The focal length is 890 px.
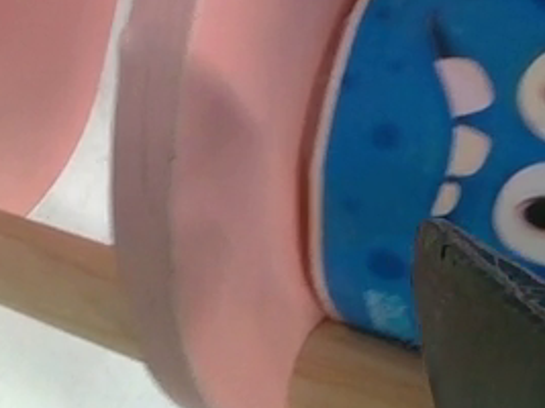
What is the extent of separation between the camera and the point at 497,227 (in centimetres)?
18.1

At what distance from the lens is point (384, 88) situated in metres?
0.186

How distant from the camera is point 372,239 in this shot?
0.647 ft

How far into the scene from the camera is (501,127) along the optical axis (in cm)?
17.7

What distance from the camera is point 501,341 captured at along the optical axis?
10.7 centimetres

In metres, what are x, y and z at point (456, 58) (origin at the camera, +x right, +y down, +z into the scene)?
(0.037, -0.030, 0.181)

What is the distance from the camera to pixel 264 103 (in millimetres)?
187

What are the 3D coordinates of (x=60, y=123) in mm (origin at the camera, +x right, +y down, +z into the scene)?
(-93, -35, 378)

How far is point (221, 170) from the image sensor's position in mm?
179

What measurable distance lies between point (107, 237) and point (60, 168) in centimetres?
9.5

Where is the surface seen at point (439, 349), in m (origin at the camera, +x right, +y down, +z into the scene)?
(0.024, 0.021, 0.135)

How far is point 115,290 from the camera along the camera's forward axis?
0.838ft

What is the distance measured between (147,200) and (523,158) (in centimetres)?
7.4

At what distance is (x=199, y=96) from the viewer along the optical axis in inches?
6.54

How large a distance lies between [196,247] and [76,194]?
0.281 meters
